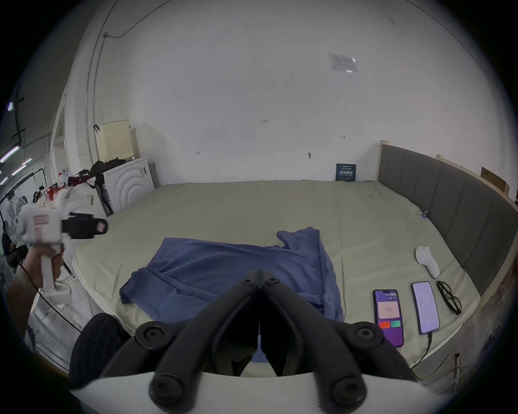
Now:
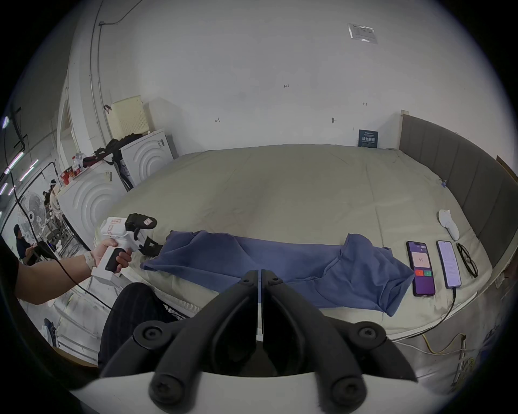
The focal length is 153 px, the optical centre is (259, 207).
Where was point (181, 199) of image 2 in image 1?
[151, 235]
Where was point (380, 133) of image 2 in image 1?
[358, 165]
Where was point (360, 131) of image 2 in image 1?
[337, 165]
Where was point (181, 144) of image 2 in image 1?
[163, 174]
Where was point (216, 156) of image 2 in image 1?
[193, 190]
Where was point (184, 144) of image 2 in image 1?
[166, 174]
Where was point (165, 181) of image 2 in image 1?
[141, 213]
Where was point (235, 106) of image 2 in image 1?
[215, 140]
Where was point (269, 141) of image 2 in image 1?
[246, 177]
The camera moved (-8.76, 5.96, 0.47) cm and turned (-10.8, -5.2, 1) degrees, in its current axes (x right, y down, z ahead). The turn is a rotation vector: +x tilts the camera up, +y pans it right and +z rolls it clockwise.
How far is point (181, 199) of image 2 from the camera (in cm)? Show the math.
Match in image 1: (151, 235)
Lens distortion: too large to triangulate
Estimated depth ~ 63.9 cm
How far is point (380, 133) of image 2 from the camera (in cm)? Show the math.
Match in image 1: (358, 165)
Lens distortion: too large to triangulate
Estimated depth ~ 88.5 cm
